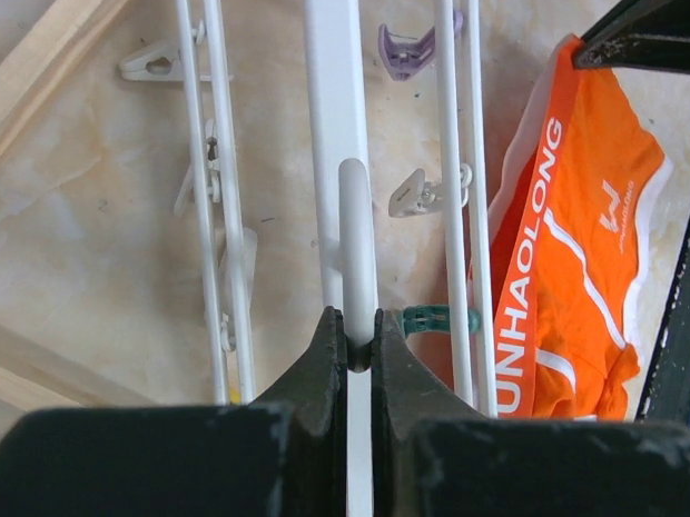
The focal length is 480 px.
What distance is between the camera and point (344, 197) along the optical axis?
0.406ft

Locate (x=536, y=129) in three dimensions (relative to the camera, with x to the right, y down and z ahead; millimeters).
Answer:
(120, -81, 296)

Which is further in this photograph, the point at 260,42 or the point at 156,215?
the point at 260,42

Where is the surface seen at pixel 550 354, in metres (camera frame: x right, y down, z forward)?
(0.139, 0.065, 0.319)

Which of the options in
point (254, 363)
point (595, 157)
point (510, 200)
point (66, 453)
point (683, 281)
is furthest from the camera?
point (683, 281)

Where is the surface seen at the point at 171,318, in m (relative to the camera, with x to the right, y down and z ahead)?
(-0.090, 0.031, 0.254)

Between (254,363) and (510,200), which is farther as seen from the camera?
(510,200)

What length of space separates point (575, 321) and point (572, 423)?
34.9 cm

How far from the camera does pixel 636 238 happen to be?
0.384 m

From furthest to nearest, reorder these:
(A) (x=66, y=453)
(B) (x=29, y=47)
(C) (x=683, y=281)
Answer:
1. (C) (x=683, y=281)
2. (B) (x=29, y=47)
3. (A) (x=66, y=453)

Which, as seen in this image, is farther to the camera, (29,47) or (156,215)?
(156,215)

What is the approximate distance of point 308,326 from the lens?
284mm

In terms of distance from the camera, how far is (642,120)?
414mm

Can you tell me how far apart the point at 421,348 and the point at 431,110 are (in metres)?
0.159

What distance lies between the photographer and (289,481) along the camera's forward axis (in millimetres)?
36

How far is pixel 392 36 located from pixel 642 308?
0.314 metres

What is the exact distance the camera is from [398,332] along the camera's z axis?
0.399ft

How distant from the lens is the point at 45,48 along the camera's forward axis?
8.25 inches

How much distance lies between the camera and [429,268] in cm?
31.9

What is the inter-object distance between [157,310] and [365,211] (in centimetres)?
16.8

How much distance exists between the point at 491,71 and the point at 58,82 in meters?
0.271

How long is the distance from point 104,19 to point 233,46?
0.066 m

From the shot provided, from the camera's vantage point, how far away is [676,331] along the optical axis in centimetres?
42.6
